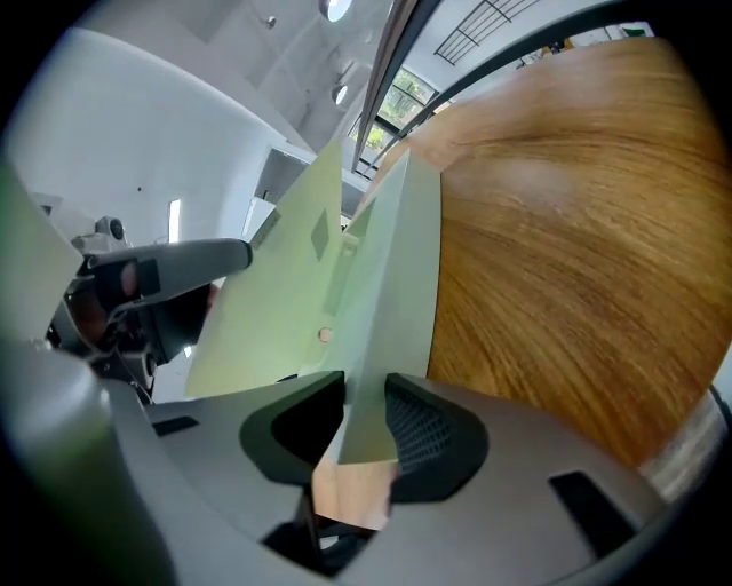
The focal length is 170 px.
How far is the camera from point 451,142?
0.200 meters

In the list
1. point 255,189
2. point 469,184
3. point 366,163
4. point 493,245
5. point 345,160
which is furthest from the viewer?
point 345,160

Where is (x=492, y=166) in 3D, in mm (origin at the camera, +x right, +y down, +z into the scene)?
(115, -112, 117)

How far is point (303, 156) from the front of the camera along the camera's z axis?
7.193 ft

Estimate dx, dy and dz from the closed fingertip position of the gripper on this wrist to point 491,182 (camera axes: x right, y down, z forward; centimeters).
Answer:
(11.5, -14.5, 1.0)

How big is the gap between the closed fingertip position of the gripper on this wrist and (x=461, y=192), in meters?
0.188

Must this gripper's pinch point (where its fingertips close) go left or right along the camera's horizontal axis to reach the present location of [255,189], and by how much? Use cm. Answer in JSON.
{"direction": "left", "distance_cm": 182.8}

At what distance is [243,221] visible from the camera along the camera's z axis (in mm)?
2559

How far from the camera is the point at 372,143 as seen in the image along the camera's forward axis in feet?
14.698

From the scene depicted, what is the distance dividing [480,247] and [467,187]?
0.082m

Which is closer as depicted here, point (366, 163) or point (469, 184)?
point (469, 184)

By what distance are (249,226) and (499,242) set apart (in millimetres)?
3513

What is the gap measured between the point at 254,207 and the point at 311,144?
122.31 inches

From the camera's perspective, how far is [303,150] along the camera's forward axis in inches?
84.10

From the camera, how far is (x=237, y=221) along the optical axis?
2.534m

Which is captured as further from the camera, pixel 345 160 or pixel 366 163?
pixel 345 160

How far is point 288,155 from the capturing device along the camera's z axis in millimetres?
2166

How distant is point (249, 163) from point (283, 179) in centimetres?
241.9

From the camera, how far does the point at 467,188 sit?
0.472 feet

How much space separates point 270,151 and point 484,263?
10.876 ft

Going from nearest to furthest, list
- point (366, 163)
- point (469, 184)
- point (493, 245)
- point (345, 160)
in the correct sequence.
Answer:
point (493, 245) → point (469, 184) → point (366, 163) → point (345, 160)

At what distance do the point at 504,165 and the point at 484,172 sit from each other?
0.023 m

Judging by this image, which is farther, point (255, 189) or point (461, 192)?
point (255, 189)

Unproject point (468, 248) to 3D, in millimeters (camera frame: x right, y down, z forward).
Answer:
(79, -31, 121)

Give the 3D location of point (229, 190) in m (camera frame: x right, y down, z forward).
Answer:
(-2.345, -1.673, 2.237)

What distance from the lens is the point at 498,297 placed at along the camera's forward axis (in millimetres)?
91
